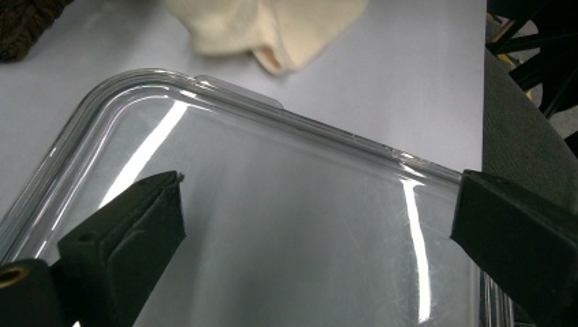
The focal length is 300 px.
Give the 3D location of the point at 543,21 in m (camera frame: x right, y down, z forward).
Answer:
(0.930, -0.523, 1.076)

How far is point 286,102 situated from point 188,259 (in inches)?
3.31

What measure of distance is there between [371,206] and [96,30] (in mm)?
151

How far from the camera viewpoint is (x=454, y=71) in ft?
0.620

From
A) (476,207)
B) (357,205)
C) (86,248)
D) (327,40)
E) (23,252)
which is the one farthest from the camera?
(327,40)

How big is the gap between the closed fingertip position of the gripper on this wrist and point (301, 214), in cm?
2.2

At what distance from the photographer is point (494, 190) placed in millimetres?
73

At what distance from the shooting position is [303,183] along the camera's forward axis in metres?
0.134

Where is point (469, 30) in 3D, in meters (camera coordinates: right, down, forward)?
(0.128, -0.095, 0.208)

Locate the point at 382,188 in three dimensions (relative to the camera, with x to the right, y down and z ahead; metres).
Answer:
(0.046, 0.012, 0.145)

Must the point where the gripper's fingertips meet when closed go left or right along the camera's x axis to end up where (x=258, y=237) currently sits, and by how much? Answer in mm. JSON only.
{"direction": "left", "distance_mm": 22}

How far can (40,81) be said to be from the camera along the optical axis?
0.394 feet

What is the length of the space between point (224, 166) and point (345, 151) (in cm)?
5.9

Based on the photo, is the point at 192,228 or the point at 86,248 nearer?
the point at 86,248

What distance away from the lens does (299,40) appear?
0.164 metres

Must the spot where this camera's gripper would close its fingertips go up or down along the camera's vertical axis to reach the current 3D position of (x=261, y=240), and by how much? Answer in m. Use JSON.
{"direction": "down", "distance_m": 0.024}

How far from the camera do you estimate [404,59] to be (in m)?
0.181

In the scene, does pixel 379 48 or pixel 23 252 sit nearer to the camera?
pixel 23 252

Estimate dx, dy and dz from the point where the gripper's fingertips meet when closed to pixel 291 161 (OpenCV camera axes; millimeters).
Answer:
(-9, -9, 23)

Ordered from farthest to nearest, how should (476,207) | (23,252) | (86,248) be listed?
1. (23,252)
2. (476,207)
3. (86,248)

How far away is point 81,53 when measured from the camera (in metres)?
0.129

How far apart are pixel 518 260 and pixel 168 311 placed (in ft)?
0.351

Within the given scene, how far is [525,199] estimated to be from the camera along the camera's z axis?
7.0 cm

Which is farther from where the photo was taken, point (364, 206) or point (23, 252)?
point (364, 206)

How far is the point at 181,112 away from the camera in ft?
0.428

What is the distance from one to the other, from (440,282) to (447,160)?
6.5 cm

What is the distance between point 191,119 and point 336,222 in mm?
79
